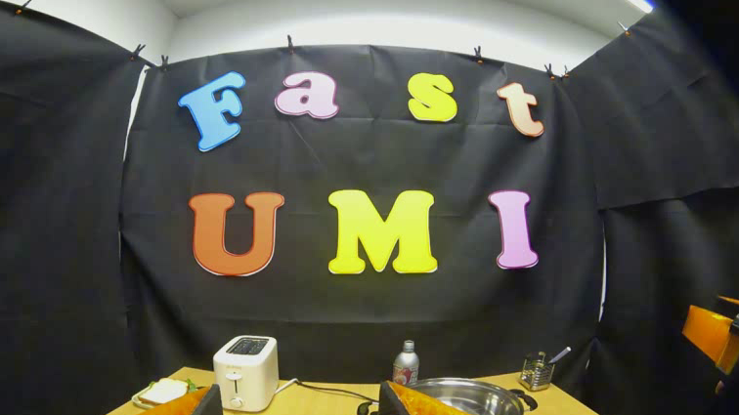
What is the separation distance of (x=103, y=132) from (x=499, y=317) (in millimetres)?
1522

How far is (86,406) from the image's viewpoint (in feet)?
1.356

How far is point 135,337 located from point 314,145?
93.1 cm

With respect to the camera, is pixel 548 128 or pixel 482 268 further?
pixel 548 128

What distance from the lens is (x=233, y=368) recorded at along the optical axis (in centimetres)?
49.8

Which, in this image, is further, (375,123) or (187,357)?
(375,123)

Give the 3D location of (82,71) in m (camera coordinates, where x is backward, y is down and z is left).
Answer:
(-0.663, -0.646, 0.964)

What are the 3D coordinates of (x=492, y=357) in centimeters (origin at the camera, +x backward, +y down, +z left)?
(-85.5, 52.4, -42.7)

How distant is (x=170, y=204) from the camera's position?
85.2 centimetres

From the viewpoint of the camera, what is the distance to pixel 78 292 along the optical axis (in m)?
0.571

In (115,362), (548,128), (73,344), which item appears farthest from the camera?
(548,128)

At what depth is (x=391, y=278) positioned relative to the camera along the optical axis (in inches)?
35.97

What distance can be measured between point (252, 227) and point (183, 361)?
0.553m

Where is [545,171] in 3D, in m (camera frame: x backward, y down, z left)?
(-1.016, -0.175, -0.652)

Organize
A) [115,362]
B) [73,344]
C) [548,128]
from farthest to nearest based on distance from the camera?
[548,128] → [115,362] → [73,344]

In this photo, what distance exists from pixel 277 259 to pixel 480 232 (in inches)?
25.33

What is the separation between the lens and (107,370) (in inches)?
21.68

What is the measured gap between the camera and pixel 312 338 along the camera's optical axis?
0.842 metres

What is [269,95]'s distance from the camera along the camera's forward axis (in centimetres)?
98.8

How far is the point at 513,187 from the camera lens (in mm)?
1006

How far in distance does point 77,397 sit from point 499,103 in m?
1.816

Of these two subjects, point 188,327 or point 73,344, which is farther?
point 188,327

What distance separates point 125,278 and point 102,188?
1.177ft
